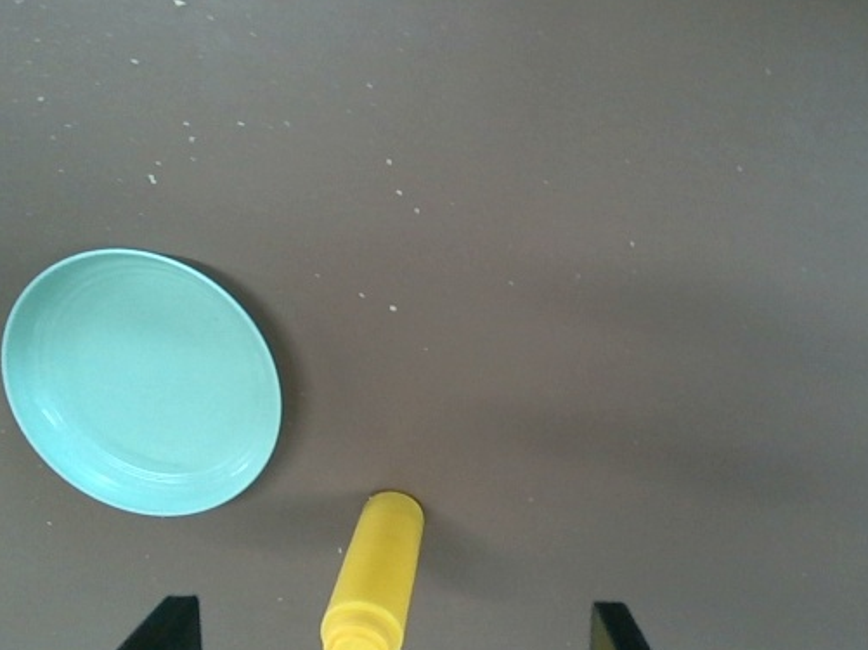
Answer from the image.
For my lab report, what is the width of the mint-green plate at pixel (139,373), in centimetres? The mint-green plate at pixel (139,373): about 19.8 cm.
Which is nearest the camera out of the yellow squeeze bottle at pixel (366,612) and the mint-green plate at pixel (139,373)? Should be the yellow squeeze bottle.
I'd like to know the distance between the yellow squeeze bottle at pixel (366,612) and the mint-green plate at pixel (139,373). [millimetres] Best guess: 246 mm.
